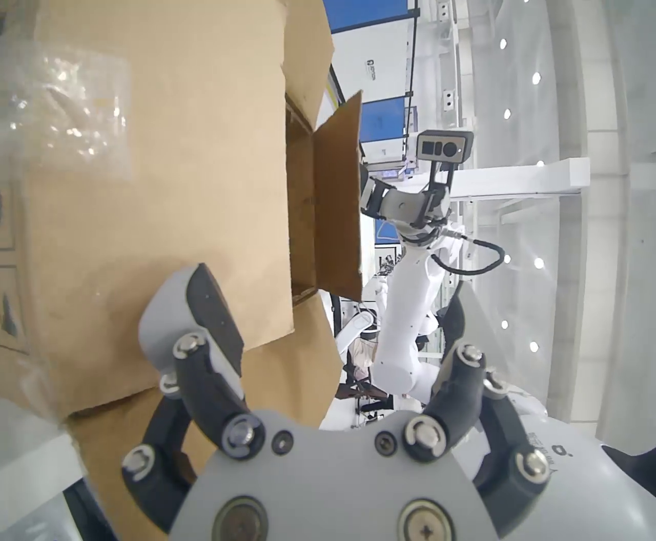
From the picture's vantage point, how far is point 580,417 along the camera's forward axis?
4.12 meters

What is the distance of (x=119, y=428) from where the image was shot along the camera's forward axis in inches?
3.82

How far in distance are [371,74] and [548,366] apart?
6117 mm

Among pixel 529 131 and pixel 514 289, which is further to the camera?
pixel 514 289

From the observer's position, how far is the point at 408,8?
2.13 m

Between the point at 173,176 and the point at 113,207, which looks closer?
the point at 113,207

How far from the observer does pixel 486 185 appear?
4.31 m

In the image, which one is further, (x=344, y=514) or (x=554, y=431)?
(x=554, y=431)

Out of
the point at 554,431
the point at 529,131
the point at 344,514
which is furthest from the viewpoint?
the point at 529,131

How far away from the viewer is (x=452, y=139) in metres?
0.30

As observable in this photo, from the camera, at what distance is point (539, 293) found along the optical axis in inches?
191.89

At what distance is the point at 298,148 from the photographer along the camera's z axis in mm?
335

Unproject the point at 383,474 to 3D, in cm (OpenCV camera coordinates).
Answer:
(1.1, 4.5, 5.2)

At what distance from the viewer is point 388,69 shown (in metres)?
2.88

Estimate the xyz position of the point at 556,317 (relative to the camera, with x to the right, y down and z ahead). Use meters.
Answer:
(4.314, 0.932, 4.564)

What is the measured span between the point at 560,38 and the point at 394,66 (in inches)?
137.63

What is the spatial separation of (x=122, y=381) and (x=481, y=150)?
687.2cm

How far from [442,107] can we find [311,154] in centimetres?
649.8

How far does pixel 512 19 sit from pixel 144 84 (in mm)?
7309

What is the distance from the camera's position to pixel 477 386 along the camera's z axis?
73 millimetres

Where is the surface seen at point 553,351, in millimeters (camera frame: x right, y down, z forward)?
(4338, 1624, 4633)

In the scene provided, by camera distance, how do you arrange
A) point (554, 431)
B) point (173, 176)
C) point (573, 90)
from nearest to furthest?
point (173, 176) < point (554, 431) < point (573, 90)

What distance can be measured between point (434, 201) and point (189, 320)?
28.1 cm
